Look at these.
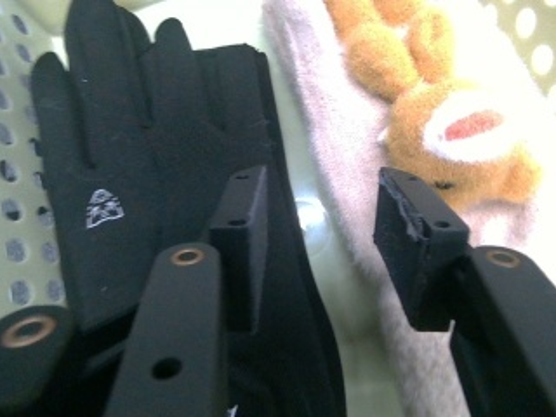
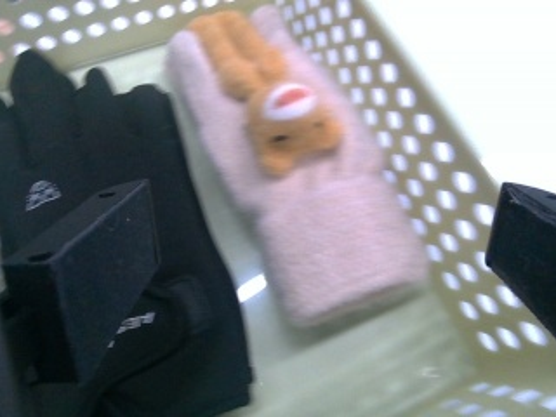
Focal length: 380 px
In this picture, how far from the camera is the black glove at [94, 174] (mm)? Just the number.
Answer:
191
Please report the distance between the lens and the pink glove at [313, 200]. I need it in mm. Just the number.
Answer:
172
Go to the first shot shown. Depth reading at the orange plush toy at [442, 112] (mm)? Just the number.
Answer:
103
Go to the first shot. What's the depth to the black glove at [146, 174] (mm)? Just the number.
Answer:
145
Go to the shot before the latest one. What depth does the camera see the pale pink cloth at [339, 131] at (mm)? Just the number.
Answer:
131
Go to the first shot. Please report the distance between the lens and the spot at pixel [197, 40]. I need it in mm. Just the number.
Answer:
175
